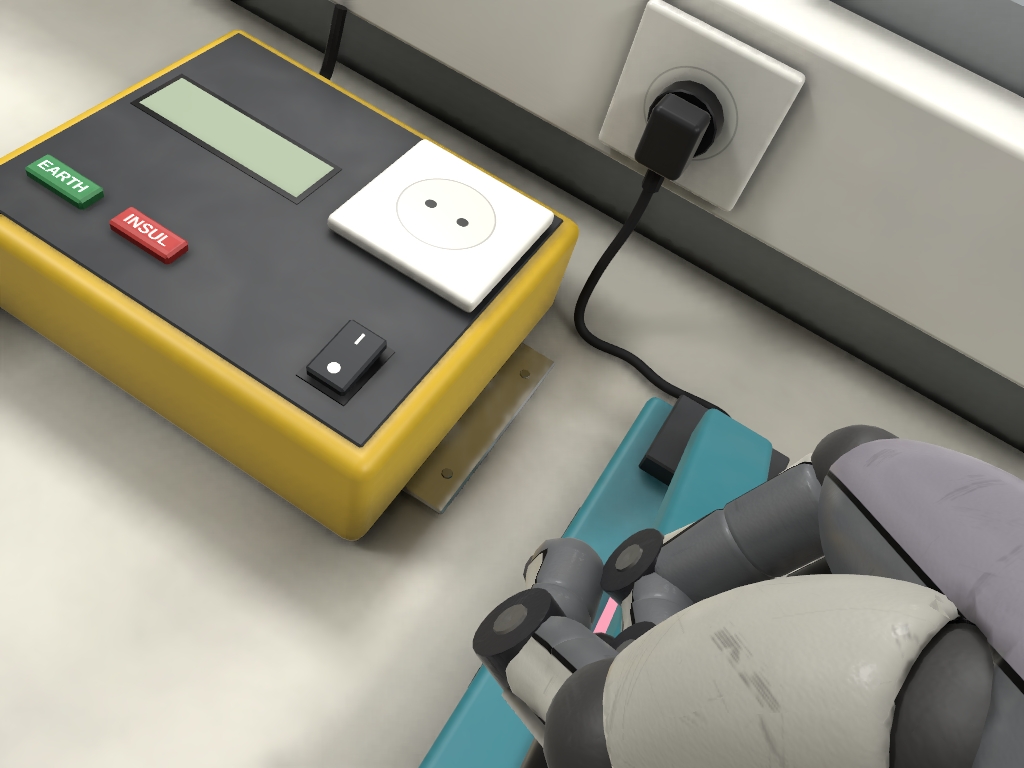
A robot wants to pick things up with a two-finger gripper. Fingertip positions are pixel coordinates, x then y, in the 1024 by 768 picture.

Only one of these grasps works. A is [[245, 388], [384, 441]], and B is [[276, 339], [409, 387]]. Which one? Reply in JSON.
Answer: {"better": "B", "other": "misses"}

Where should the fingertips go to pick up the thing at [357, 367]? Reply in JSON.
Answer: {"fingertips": [[307, 337], [386, 389]]}

